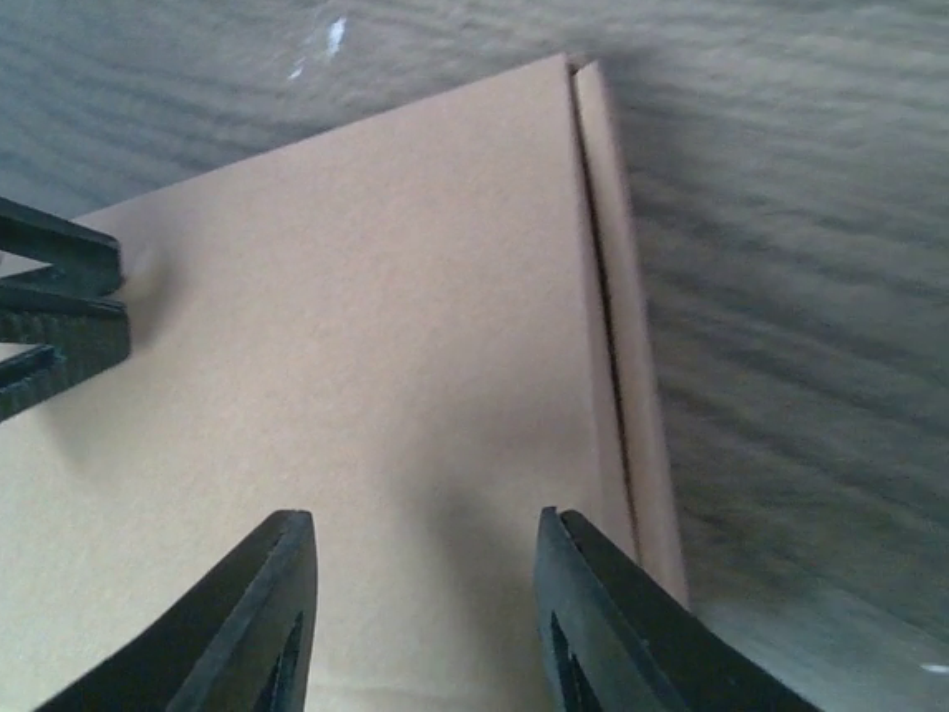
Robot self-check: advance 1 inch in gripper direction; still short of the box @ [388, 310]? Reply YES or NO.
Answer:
YES.
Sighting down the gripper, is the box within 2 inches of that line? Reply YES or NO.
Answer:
YES.
